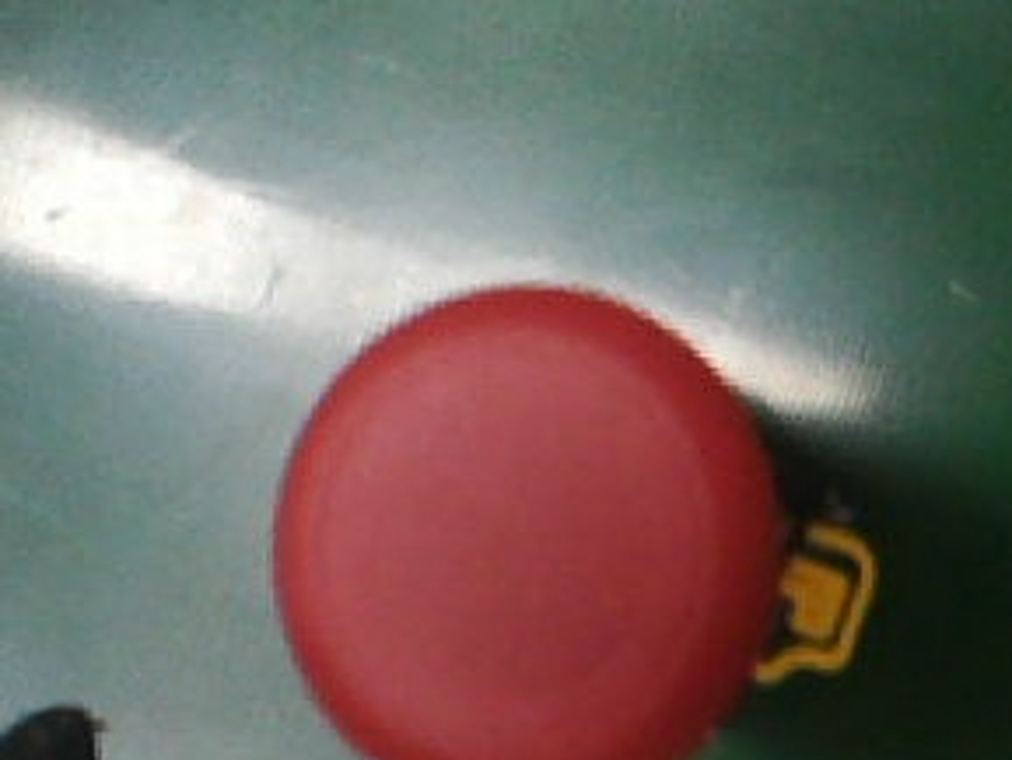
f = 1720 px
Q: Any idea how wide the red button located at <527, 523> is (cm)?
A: 3.7 centimetres
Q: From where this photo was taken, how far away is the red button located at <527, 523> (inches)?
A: 4.8 inches
